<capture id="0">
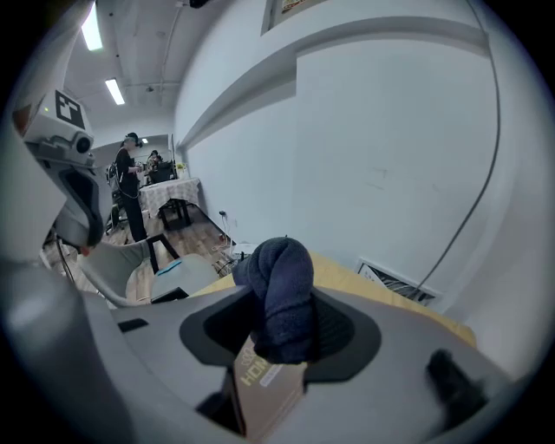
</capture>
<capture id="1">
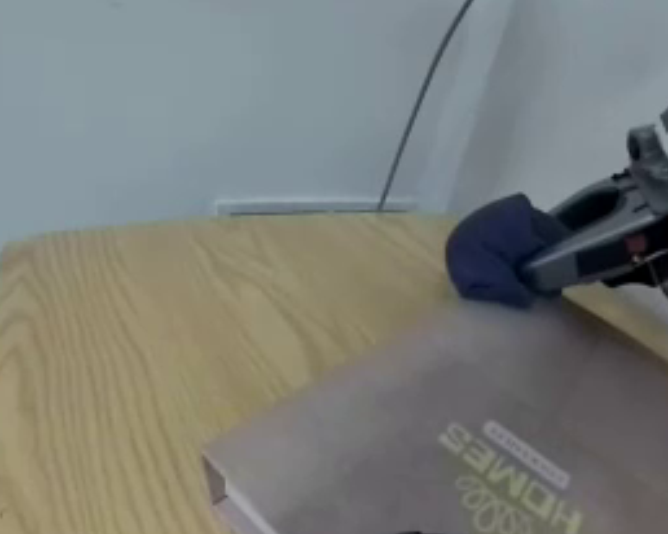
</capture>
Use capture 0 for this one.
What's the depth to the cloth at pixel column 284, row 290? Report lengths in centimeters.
About 8.2 centimetres
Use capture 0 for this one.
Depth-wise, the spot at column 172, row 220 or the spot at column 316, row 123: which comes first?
The spot at column 316, row 123
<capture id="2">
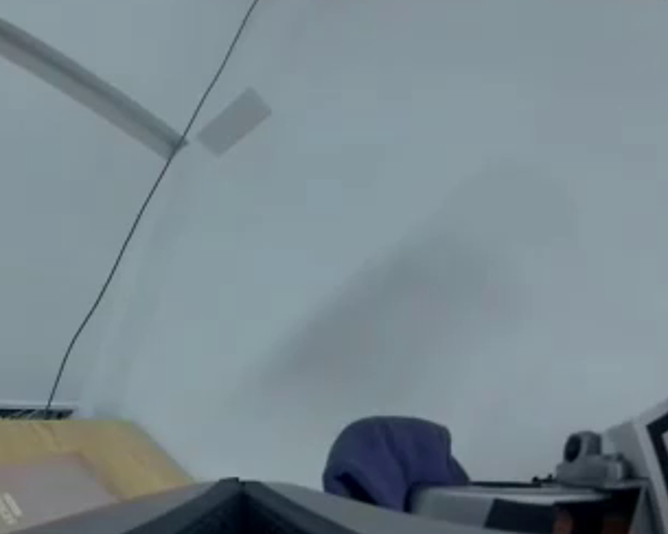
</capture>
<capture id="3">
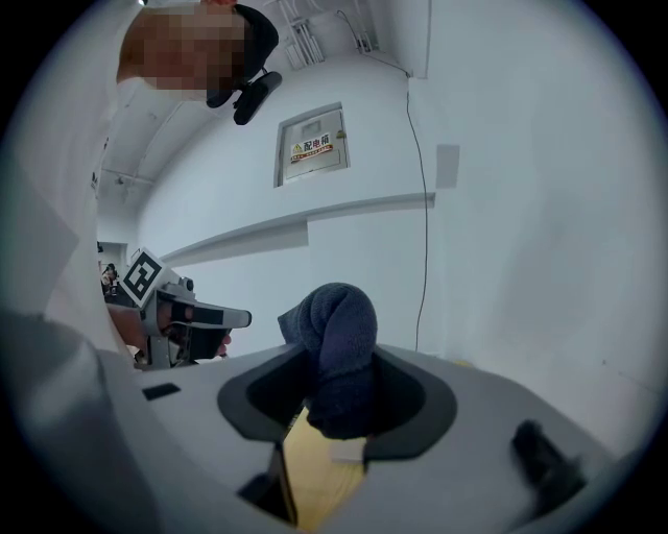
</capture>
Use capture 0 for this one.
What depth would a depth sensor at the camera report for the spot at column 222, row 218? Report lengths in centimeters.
About 157.8 centimetres
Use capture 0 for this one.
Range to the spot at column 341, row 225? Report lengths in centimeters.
About 44.1 centimetres
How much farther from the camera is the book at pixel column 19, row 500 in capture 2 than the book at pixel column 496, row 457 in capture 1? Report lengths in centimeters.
11.2 centimetres
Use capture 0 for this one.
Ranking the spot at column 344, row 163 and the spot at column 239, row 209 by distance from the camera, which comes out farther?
The spot at column 239, row 209
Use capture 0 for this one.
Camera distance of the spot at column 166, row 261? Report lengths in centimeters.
About 125.7 centimetres
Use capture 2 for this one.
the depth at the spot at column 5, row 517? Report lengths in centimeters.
About 20.5 centimetres
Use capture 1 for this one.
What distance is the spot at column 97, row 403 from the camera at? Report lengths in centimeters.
About 17.2 centimetres
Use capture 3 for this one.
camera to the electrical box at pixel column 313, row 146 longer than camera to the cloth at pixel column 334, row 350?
Yes
